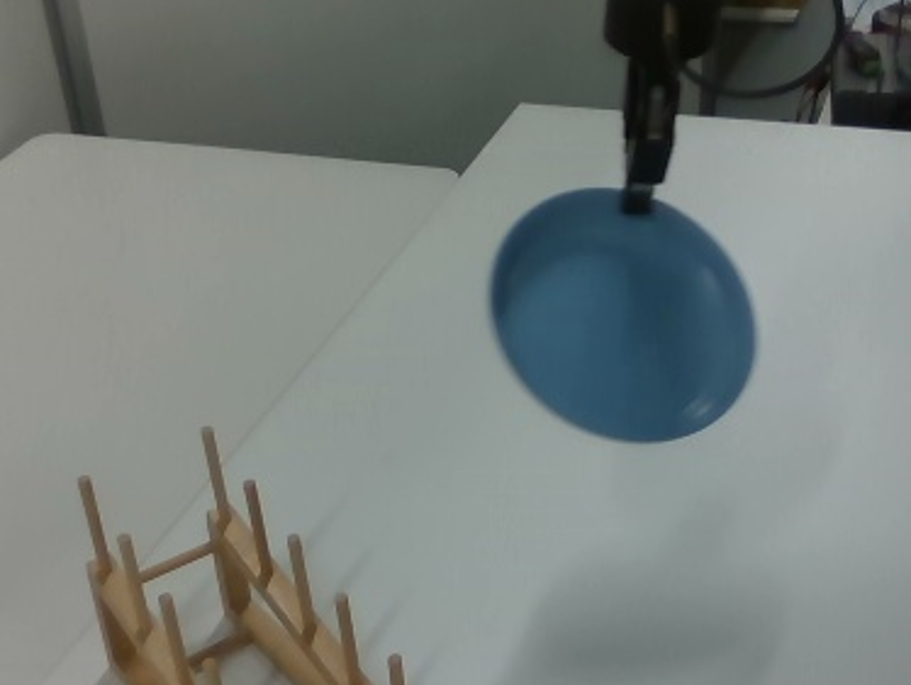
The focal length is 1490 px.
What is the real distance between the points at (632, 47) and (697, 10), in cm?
4.7
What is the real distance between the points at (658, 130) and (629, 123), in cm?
4.7
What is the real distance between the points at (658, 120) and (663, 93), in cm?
1.9
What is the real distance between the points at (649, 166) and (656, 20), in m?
0.106
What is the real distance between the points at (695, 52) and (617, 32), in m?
0.052
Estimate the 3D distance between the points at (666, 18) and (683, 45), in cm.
2.3
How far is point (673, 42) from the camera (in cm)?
94.7
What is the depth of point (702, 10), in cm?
93.8
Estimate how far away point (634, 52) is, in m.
0.957
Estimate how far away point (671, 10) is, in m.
0.936
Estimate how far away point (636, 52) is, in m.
0.956
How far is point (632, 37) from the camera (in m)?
0.952
